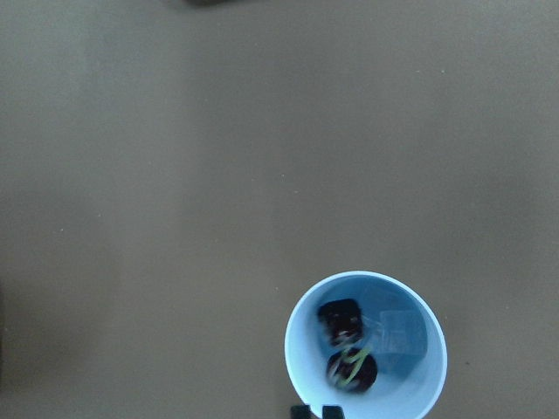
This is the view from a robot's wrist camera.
1. Does a 6 cm opening suffice to grasp the cherry across its width?
yes
2. Looking at this photo, what's the depth of the cherry?
24.4 cm
3. Tell me the distance from the camera to the single ice cube.
24.0 cm
4. The cherry seen at (x=342, y=328) from the single ice cube seen at (x=401, y=337), distance?
3.5 cm
